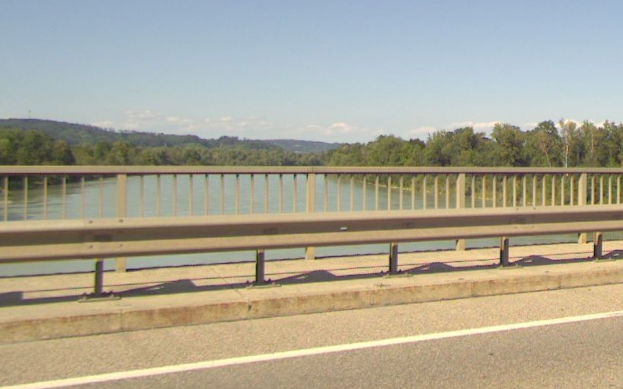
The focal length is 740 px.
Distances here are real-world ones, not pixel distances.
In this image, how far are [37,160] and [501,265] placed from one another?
4.52 meters

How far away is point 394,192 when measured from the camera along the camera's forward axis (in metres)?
8.72

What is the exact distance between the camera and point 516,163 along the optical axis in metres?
9.21

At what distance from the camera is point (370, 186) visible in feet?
28.3

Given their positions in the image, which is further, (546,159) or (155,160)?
(546,159)

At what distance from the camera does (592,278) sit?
299 inches

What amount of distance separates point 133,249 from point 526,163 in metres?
5.02

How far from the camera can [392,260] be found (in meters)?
7.62

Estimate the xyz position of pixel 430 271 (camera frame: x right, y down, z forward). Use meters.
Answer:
(1.18, 0.74, 7.34)

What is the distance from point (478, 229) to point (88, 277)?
3.64m

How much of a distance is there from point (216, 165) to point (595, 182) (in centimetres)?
508

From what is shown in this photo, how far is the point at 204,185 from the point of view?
26.4 feet

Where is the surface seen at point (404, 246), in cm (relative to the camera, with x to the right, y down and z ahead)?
(110, 60, 885)

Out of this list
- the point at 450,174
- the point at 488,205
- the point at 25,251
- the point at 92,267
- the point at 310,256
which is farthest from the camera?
the point at 450,174

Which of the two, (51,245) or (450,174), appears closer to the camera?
(51,245)

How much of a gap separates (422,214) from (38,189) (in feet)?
11.8

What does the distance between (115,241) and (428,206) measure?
9.14 ft

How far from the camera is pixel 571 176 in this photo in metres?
9.64

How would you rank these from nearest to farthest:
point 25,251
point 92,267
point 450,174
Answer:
point 25,251
point 92,267
point 450,174

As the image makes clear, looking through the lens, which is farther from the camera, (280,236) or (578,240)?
(578,240)

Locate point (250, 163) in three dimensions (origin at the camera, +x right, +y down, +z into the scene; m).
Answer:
(-0.60, -0.32, 8.20)

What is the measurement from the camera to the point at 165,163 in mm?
7935

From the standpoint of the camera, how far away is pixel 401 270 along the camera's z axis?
7.37 metres
